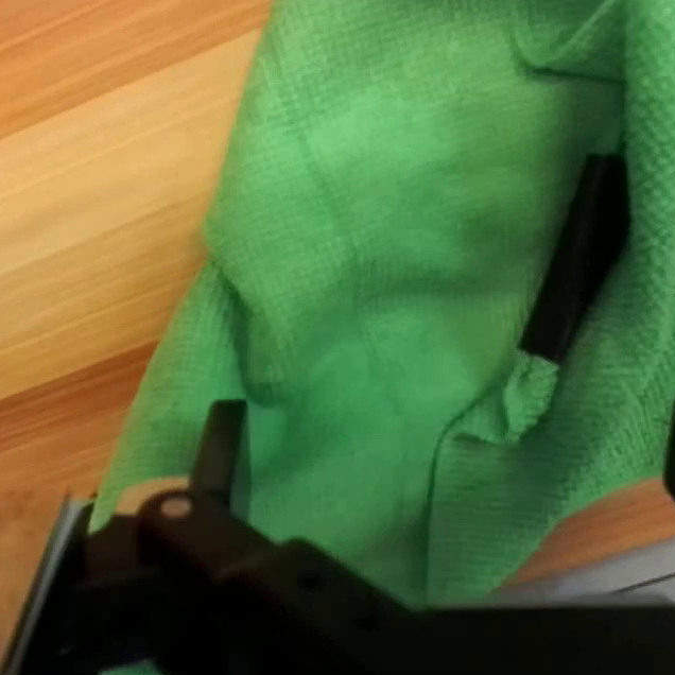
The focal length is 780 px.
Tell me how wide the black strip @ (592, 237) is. 1.3 centimeters.
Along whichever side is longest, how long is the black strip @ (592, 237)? 4.9 centimeters.
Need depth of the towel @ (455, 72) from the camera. 17.6 centimeters.
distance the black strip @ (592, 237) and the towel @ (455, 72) 4.9 centimeters.
